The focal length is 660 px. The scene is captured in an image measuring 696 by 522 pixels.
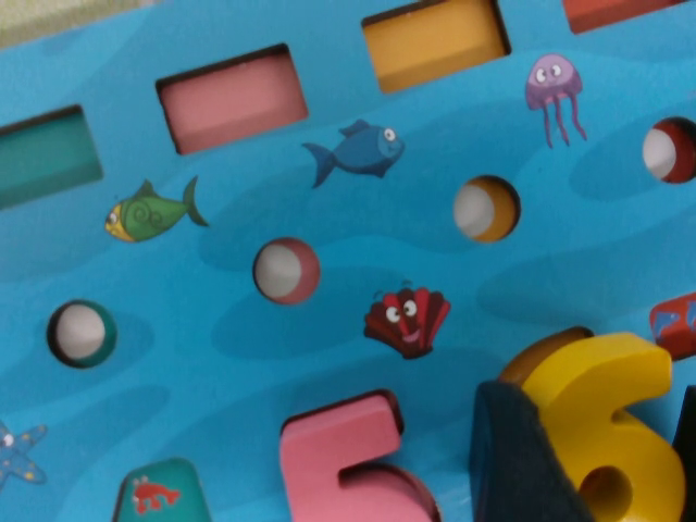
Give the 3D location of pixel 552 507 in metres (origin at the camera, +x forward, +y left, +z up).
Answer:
(0.075, -0.023, -0.027)

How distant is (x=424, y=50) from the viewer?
0.132 meters

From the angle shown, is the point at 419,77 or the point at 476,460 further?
the point at 419,77

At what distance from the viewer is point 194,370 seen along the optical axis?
0.129 meters

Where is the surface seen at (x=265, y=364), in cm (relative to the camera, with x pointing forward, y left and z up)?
(12.9, 1.7, -1.9)

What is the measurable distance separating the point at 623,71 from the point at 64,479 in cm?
13.5

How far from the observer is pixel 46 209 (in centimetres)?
12.7

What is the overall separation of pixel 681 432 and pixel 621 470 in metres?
0.012

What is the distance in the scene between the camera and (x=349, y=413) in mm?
124

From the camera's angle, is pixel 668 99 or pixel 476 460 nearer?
pixel 476 460

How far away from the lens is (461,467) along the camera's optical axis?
0.131 metres

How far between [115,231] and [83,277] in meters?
0.011

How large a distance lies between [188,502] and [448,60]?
0.102 m

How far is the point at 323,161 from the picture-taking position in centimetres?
12.9

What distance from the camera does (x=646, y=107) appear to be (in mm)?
131

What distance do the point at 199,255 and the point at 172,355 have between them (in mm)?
20

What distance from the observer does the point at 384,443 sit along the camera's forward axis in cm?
12.3

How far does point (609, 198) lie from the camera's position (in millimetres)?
131

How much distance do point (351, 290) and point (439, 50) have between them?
51mm

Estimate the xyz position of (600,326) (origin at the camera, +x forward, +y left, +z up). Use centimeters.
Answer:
(13.2, -4.9, -1.2)
